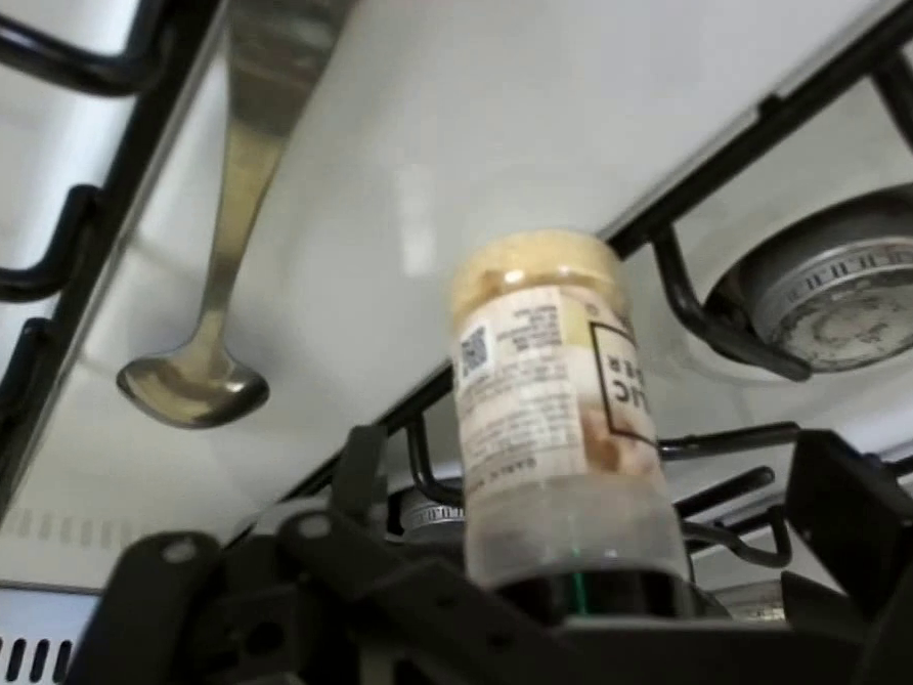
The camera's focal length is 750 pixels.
Q1. the spice bottle at pixel (566, 500) how wide
A1. 4.2 centimeters

Q2. closer one? the spice bottle at pixel (566, 500) / the metal spoon at pixel (193, 387)
A2. the spice bottle

